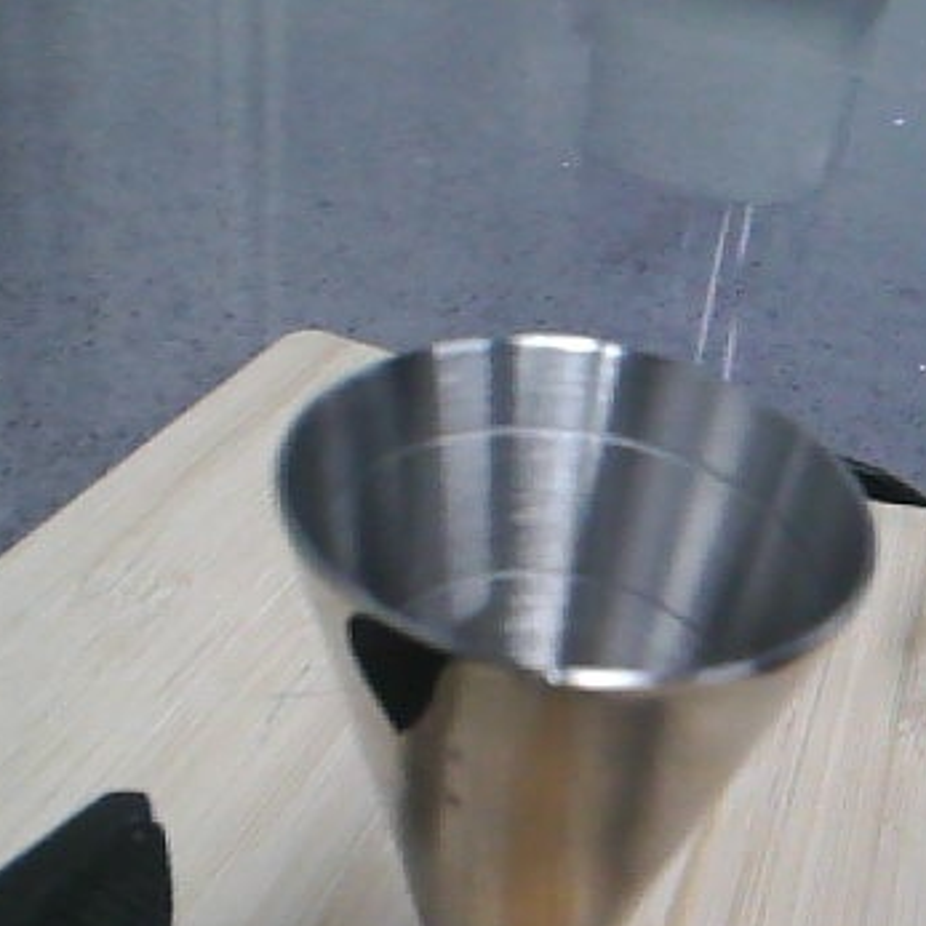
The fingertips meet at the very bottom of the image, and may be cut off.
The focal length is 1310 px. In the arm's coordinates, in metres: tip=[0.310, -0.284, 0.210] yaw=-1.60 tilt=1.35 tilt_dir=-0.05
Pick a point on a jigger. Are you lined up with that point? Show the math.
Jigger: pixel (572, 708)
Where the gripper would land if lowered straight down: (618, 894)
Error right in the picture ≈ -0.007 m
Error up in the picture ≈ -0.008 m, after correcting for the viewing angle (in raw pixels, the point is above the landing spot)
Picture right, in the arm's axes = (cos(yaw), sin(yaw)) = (cos(-1.60), sin(-1.60)) = (-0.029, -1.000)
Picture up, in the arm's axes = (-sin(yaw), cos(yaw)) = (1.000, -0.029)
Move = error right × picture right + error up × picture up = -0.007 × (-0.029, -1.000) + (-0.008) × (1.000, -0.029) = (-0.008, 0.007) m
New position = tip + move = (0.310, -0.284) + (-0.008, 0.007) = (0.302, -0.277) m
Distance to move = √((-0.008)² + 0.007²) = 0.011 m
Lined up (within 0.02 m)? 0.011 < 0.02, so yes
